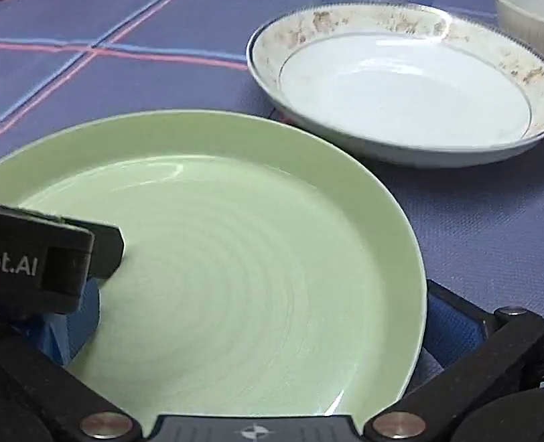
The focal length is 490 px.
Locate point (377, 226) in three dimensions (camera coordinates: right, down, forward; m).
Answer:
(0.032, 0.002, 0.150)

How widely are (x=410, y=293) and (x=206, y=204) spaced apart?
0.08 metres

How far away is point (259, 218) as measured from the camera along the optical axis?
0.546 ft

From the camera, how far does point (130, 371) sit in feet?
0.42

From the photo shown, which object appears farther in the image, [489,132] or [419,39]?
[419,39]

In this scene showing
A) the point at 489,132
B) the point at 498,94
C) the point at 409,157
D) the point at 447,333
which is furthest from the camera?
the point at 498,94

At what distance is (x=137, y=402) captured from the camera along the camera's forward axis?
0.12 m

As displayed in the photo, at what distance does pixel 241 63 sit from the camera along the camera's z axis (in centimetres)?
30.6

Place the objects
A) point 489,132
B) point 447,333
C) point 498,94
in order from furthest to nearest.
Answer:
1. point 498,94
2. point 489,132
3. point 447,333

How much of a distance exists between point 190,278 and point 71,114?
160 millimetres

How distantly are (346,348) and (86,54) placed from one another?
0.925 feet

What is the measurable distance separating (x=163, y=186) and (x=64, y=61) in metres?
0.19

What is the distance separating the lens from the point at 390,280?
0.453 feet

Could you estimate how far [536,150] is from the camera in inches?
9.43

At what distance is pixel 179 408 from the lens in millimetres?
121

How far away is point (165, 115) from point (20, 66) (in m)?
0.20

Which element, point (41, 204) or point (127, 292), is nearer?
point (127, 292)

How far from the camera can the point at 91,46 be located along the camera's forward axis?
1.077ft

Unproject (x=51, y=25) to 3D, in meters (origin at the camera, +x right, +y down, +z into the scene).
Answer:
(-0.185, -0.159, 0.366)

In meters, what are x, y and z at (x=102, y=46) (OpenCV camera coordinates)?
(-0.122, -0.123, 0.329)

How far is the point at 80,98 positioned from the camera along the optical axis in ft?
0.90

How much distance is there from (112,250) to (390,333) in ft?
0.28

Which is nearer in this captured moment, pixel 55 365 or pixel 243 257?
pixel 55 365
